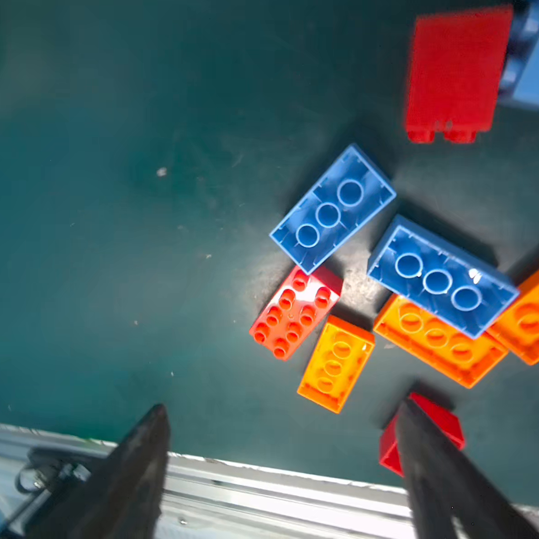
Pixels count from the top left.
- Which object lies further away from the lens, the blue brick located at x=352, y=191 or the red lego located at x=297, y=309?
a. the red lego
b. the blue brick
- a
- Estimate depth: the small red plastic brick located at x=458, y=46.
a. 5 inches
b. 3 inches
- a
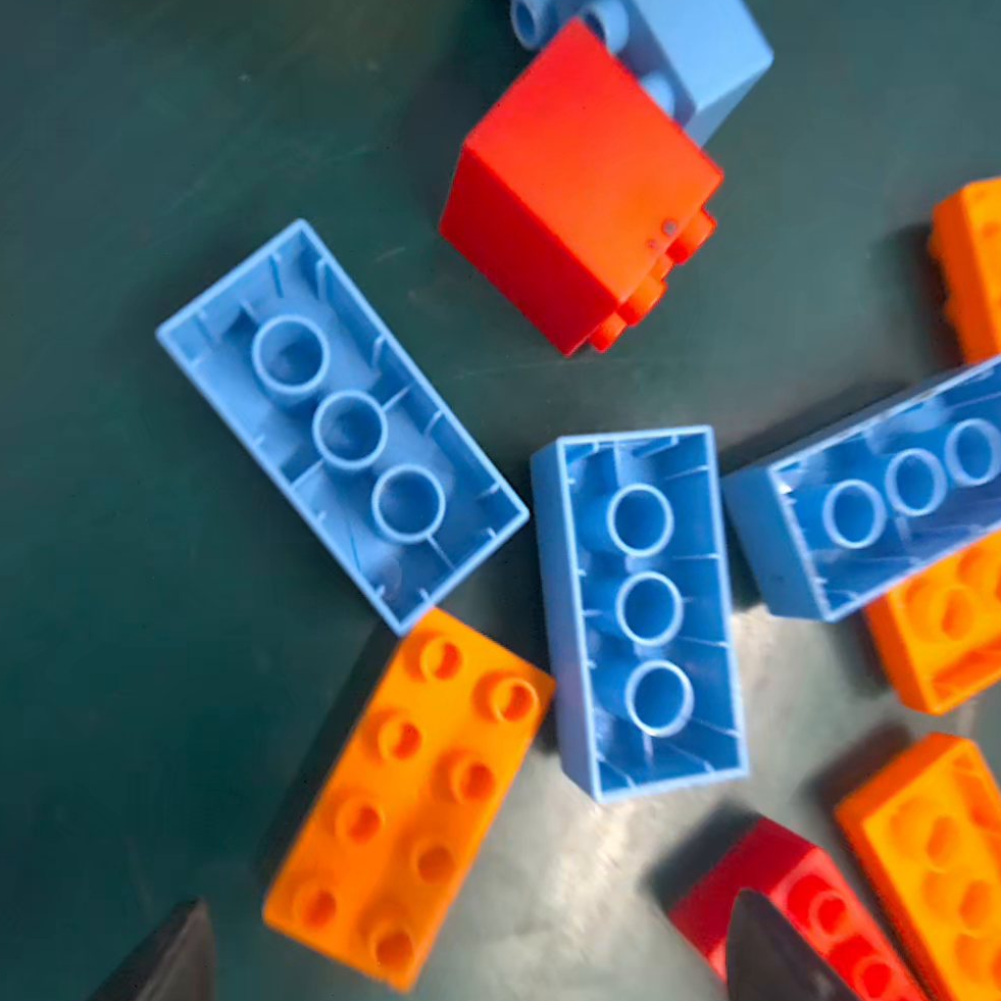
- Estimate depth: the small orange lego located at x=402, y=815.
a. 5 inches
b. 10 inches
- a
